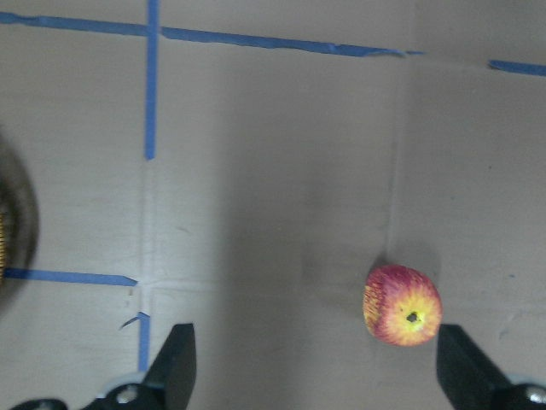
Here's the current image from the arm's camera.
* **pixel (x=265, y=360) range from camera:** 40.3 cm
* **pixel (x=211, y=142) range from camera:** 37.9 cm
* **pixel (x=442, y=122) range from camera:** 39.1 cm
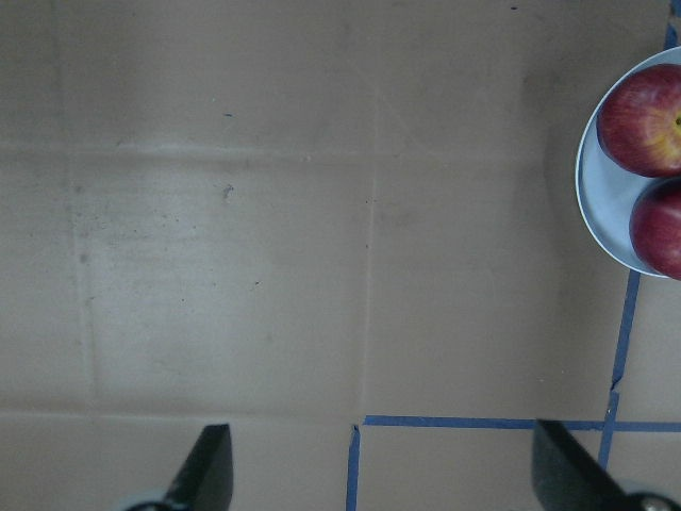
* **pixel (x=566, y=392) range from camera:** 45.2 cm
* **pixel (x=79, y=152) range from camera:** 40.6 cm
* **pixel (x=130, y=373) range from camera:** 44.7 cm
